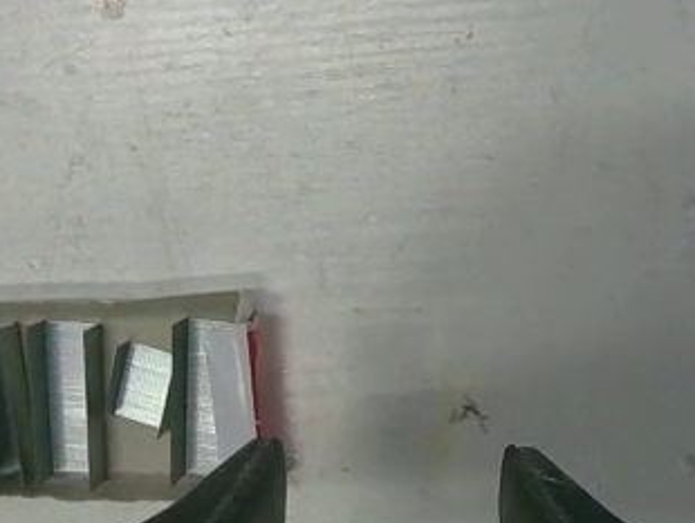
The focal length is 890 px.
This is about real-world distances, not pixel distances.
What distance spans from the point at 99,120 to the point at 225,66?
0.028 metres

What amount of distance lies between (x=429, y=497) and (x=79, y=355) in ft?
0.261

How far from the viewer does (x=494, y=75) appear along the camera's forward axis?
0.545ft

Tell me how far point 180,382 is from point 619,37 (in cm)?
11.0

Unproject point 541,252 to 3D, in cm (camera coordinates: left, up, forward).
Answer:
(-3.8, 0.2, 17.0)

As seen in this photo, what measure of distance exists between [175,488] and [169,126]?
7.6 cm

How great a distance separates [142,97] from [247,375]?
2.30 inches

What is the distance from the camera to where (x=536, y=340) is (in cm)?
17.2

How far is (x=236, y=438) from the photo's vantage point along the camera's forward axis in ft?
0.598

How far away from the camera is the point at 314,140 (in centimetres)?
17.4

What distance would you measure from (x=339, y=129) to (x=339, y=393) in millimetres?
53

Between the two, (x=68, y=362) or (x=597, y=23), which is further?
(x=68, y=362)

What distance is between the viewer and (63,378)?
0.191m

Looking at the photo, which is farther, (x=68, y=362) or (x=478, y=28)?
(x=68, y=362)

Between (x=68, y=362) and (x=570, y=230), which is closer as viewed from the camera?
(x=570, y=230)

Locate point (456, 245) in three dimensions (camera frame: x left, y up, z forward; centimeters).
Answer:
(-2.1, 0.3, 17.2)

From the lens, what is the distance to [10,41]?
0.181m

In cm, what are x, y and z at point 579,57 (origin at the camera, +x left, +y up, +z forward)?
(-4.3, 3.7, 16.3)

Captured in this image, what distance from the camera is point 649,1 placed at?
16.0cm

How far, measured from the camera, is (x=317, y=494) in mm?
186

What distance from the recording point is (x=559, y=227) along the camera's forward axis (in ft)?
0.552
